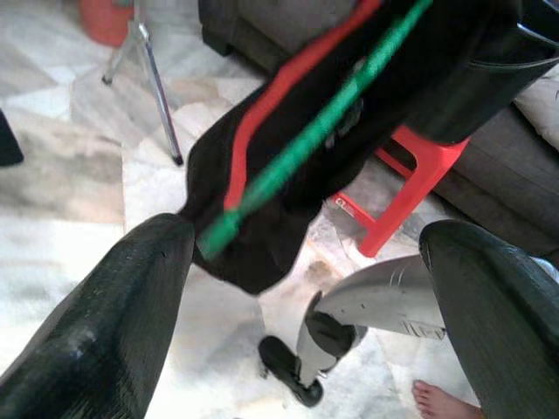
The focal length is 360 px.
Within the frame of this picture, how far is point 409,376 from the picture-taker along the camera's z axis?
0.903 m

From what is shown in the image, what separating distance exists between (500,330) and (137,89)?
1.255 m

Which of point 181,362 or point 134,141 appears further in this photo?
point 134,141

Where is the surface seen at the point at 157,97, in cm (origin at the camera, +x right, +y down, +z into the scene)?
(-32.8, -30.0, 93.4)

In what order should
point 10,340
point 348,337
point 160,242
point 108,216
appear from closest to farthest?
1. point 160,242
2. point 348,337
3. point 10,340
4. point 108,216

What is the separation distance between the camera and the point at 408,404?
0.863 metres

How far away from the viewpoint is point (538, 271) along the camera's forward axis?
68mm

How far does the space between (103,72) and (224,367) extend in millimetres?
984

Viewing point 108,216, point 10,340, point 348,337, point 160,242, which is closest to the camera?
point 160,242

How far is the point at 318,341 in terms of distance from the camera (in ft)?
1.805

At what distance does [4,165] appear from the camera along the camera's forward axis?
866 millimetres

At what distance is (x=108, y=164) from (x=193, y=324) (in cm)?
50.0

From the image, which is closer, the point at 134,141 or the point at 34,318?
the point at 34,318

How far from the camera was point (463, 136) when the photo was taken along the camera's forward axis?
2.565 feet

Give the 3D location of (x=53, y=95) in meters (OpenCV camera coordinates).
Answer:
(-0.670, -0.337, 1.029)

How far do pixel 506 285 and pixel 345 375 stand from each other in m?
0.897

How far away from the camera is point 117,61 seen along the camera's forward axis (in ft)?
3.562

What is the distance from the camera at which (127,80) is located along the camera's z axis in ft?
3.759

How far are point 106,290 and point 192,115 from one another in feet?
3.886

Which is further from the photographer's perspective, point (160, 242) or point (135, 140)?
point (135, 140)

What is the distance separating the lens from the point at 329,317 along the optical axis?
527mm

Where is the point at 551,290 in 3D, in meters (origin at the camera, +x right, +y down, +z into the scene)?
(0.050, 0.015, 0.064)

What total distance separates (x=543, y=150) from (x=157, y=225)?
1169 millimetres
